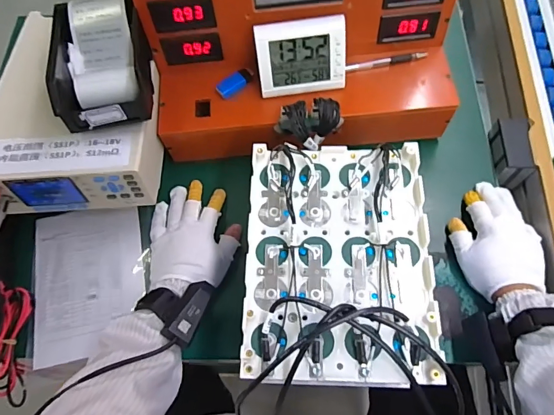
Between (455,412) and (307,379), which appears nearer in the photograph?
(307,379)

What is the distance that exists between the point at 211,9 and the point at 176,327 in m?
0.386

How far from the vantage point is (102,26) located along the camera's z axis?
53.1cm

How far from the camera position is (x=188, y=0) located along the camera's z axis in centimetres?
51.5

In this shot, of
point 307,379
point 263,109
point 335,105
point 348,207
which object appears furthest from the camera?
point 263,109

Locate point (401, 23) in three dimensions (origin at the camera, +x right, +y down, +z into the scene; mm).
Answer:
(165, -245, 556)

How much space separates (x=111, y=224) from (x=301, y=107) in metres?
0.325

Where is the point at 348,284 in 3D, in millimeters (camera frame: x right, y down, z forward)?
(68, 74, 400)

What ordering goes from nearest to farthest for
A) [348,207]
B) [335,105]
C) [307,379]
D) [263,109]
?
[307,379] → [348,207] → [335,105] → [263,109]

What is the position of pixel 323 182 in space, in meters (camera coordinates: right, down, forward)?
(0.050, -0.027, 0.445)

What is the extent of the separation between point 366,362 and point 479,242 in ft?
0.811

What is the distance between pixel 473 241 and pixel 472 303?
0.078 meters

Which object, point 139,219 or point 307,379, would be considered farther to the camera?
point 139,219

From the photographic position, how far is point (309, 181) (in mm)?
444

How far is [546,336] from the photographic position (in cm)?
41.5

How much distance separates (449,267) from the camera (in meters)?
0.548

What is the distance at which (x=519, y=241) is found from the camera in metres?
0.517

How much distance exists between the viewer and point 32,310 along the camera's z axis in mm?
546

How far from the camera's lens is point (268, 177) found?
45.0 centimetres

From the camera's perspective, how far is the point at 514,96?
64.4cm

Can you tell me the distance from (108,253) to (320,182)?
32.8cm

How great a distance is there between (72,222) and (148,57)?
0.265 m

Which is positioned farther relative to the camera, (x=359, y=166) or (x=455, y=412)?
(x=455, y=412)
